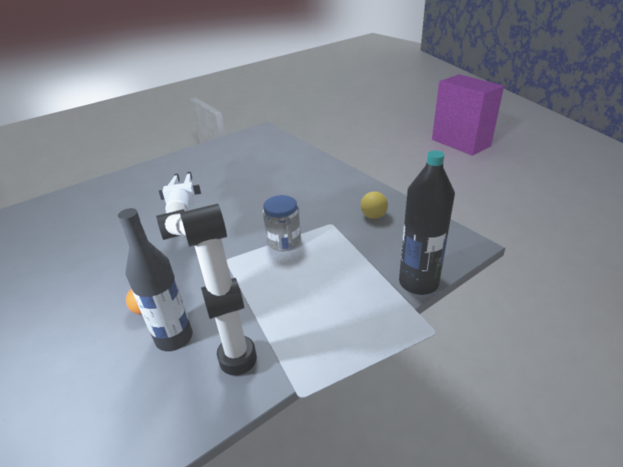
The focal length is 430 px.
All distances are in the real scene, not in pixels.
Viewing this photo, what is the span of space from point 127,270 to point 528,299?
6.183ft

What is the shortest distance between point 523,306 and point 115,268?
1.764 meters

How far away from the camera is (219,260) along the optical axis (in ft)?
2.193

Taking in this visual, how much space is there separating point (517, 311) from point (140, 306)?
1757 mm

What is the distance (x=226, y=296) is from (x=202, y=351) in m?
0.209

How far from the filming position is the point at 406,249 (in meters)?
0.884

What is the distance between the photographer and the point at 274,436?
1.568 meters

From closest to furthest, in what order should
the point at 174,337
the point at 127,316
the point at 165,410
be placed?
the point at 165,410 → the point at 174,337 → the point at 127,316

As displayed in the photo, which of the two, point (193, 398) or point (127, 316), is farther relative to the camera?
point (127, 316)

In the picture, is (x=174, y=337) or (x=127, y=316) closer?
(x=174, y=337)

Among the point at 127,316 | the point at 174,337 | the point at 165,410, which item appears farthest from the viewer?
the point at 127,316

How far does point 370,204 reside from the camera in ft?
3.658

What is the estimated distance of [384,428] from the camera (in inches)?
61.75

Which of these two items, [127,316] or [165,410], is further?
[127,316]

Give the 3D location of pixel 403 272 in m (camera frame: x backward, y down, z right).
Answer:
(-0.923, 0.083, 0.198)

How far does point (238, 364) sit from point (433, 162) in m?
0.501

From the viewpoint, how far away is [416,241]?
2.784ft

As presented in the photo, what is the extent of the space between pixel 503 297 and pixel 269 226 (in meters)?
1.483

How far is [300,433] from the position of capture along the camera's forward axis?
157.0cm

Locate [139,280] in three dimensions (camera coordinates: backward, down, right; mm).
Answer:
(-728, 80, -291)

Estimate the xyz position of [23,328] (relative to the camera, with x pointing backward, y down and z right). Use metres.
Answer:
(-0.908, 0.202, -0.609)

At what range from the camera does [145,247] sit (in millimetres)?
721

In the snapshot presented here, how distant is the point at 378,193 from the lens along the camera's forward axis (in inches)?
44.39
